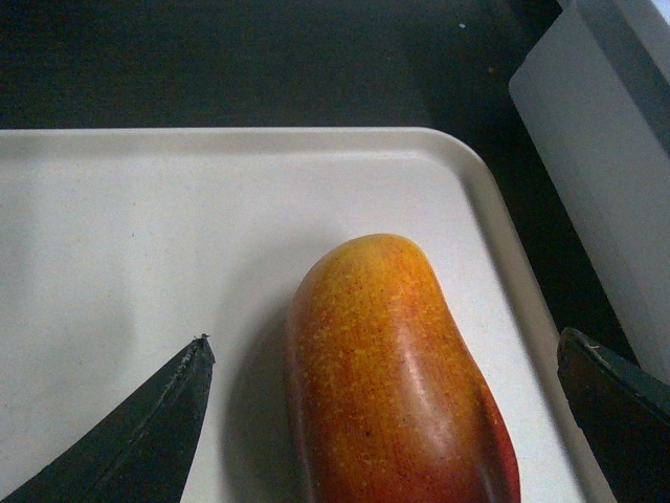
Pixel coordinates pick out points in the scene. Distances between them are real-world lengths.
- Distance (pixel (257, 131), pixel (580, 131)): 14 cm
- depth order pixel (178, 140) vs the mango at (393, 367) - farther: pixel (178, 140)
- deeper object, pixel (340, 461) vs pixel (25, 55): pixel (25, 55)
